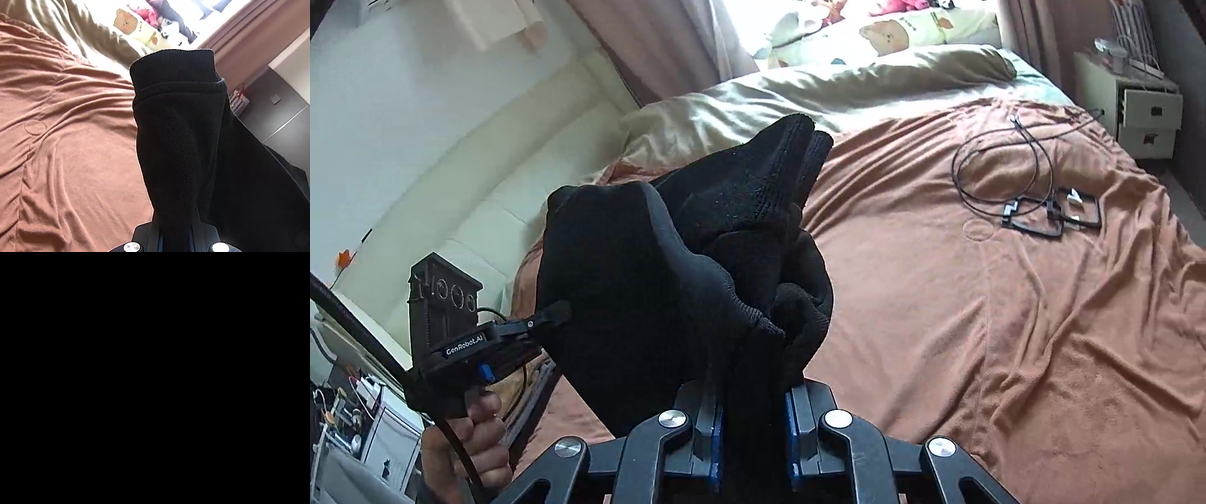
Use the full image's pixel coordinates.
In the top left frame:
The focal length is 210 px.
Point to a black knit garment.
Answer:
(183, 138)

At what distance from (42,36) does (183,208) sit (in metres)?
0.792

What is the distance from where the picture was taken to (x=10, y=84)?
1.480ft

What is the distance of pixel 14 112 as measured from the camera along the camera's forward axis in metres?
0.420

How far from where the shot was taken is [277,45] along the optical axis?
1.604m

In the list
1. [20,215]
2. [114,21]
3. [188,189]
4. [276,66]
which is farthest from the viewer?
[276,66]

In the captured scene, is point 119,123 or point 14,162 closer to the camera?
point 14,162

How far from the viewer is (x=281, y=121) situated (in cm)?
155.8

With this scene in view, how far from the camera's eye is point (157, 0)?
147.8 cm

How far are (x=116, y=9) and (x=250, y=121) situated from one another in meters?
1.477

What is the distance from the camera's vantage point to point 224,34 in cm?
145.0

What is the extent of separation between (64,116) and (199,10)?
2.025 m

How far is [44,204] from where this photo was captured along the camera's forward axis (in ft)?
1.046

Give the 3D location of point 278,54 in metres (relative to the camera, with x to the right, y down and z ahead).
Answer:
(1.242, -0.779, 1.789)

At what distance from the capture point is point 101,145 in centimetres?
55.2

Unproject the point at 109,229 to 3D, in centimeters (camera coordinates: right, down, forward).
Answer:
(-9.1, 19.8, 36.3)

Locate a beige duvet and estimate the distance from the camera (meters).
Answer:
(44, 2), 0.678 meters

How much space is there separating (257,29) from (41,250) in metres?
1.872

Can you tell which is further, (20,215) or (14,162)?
(14,162)
